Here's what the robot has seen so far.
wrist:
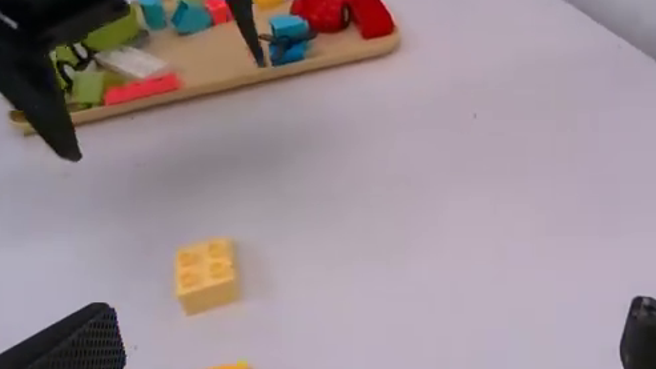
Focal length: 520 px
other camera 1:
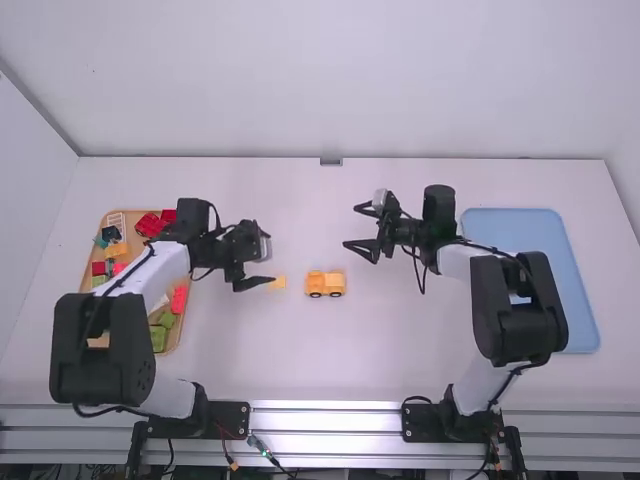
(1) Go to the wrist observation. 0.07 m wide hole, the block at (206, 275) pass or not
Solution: yes
